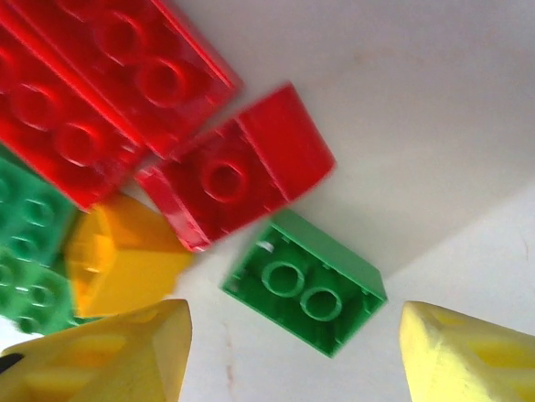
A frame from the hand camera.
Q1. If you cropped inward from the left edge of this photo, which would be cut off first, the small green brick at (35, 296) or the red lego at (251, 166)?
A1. The small green brick.

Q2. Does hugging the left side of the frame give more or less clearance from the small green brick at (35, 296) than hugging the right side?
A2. Less.

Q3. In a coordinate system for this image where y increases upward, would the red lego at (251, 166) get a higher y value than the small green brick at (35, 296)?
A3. Yes.

